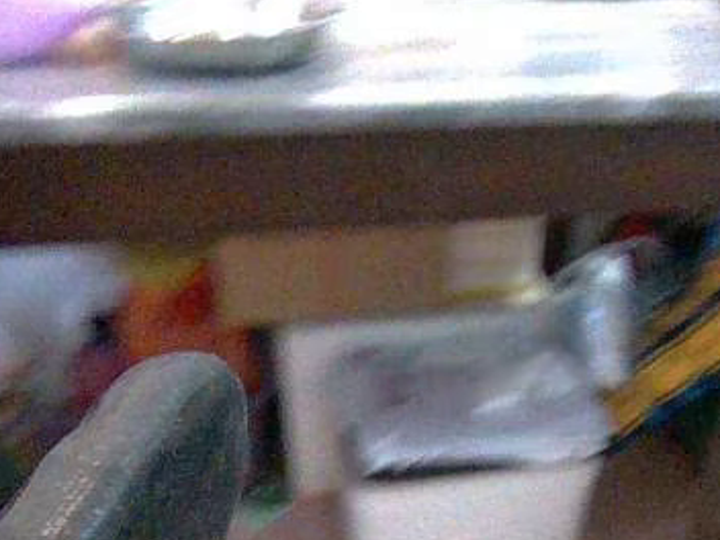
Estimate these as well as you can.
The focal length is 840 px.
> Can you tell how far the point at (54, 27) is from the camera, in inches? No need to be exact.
I'd say 22 in.
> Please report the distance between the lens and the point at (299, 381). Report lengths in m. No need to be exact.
Looks like 1.09 m.
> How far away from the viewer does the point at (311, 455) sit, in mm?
Looks like 1149 mm.
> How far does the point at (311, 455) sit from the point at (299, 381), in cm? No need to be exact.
Straight line: 13 cm.
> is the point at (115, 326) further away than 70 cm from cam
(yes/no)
Yes.
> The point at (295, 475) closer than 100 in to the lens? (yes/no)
Yes.
